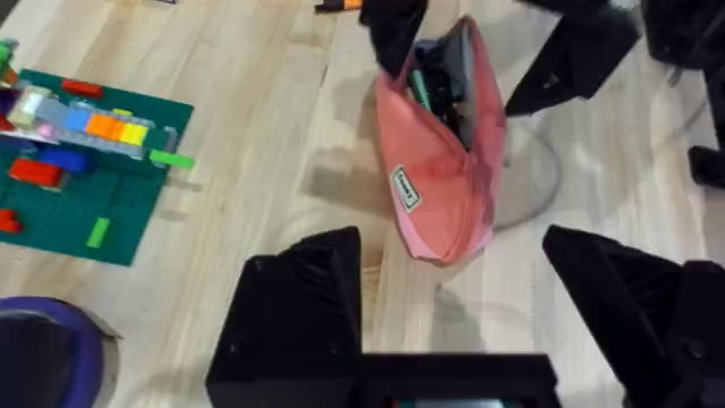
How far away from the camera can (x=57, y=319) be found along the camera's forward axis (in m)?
0.264

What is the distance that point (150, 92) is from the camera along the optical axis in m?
0.396

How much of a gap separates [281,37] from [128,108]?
0.170 metres

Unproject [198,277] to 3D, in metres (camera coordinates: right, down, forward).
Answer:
(-0.131, 0.056, 0.336)

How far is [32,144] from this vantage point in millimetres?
330

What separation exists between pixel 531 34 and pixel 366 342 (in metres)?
0.410

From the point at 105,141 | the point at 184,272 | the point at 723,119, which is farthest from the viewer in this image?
the point at 723,119

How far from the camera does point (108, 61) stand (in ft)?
1.322

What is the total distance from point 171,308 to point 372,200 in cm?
19.1

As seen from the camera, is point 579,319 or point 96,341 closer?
point 96,341

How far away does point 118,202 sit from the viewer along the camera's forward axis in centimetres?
34.7

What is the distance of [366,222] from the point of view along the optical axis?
37.3cm

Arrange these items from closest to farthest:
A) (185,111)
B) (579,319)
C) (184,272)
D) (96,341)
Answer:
(96,341), (184,272), (579,319), (185,111)

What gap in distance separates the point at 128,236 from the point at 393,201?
0.734ft

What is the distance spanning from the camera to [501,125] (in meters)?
0.327

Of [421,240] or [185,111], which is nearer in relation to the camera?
[421,240]

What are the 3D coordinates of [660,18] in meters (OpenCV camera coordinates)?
(0.381, -0.239, 0.521)

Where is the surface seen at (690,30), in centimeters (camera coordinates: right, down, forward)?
(41.0, -22.0, 51.1)

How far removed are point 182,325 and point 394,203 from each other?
7.84 inches

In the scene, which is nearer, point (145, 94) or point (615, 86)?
point (145, 94)

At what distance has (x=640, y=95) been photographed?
0.481 meters

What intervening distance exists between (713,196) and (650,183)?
70 mm

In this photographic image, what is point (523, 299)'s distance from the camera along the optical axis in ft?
1.198
